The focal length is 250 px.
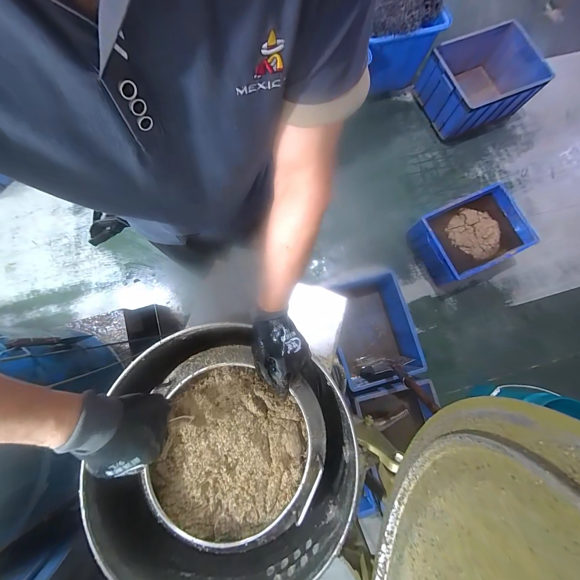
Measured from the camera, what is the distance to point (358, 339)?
132.4 centimetres

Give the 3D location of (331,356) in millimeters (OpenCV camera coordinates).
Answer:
(82, 132, 502)

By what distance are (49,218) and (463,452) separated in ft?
6.200

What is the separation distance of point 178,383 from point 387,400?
1.240m

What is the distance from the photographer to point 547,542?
0.507 feet

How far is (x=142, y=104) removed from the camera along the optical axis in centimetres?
18.4

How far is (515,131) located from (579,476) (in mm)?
2096

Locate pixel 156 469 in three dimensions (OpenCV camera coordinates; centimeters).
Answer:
(-26.7, 36.0, 50.3)

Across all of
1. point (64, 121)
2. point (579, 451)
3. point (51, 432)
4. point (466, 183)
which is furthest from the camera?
point (466, 183)

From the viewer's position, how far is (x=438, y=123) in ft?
4.641

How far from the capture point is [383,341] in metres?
1.332

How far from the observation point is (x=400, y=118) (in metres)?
1.519

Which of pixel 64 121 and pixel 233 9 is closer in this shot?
pixel 233 9

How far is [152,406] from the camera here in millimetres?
326

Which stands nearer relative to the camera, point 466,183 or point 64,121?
point 64,121

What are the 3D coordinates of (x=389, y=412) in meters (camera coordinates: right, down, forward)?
(0.533, 0.654, 1.348)

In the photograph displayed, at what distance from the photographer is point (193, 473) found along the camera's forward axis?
50.2cm

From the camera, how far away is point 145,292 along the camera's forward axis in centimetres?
129.8

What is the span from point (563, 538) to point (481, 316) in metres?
1.352

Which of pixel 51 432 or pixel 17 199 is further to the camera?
pixel 17 199

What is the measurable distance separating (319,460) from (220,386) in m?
0.244

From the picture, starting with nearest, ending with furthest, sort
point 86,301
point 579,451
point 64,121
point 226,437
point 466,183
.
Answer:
1. point 579,451
2. point 64,121
3. point 226,437
4. point 86,301
5. point 466,183

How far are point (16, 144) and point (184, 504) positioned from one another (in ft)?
2.028
